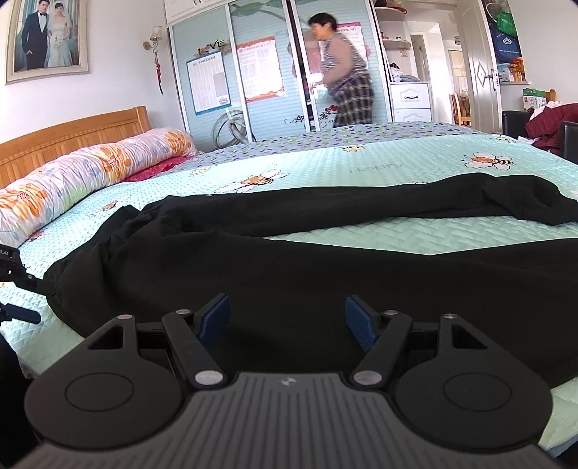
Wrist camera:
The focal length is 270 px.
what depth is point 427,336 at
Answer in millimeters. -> approx. 82 millimeters
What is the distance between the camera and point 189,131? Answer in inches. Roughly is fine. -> approx. 102 inches
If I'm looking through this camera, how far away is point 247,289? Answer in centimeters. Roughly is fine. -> approx. 22 centimeters
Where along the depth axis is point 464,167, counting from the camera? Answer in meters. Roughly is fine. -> approx. 0.47 meters
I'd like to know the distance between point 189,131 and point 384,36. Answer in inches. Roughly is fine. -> approx. 88 inches
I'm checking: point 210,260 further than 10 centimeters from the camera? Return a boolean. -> true
